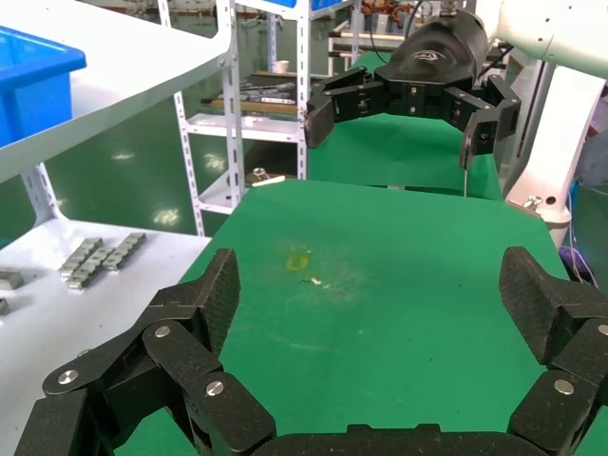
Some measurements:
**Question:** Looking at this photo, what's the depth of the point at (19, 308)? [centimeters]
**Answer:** From the viewpoint of this photo, the point at (19, 308) is 71.6 cm away.

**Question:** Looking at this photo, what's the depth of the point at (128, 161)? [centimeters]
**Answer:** The point at (128, 161) has a depth from the camera of 256.0 cm.

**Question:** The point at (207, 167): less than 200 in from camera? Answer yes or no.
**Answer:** yes

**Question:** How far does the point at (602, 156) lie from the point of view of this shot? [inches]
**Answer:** From where the picture was taken, the point at (602, 156) is about 60.9 in away.

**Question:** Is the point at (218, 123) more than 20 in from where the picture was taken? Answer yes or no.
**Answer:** yes

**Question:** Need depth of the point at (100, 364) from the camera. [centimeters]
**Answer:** The depth of the point at (100, 364) is 10.1 cm.

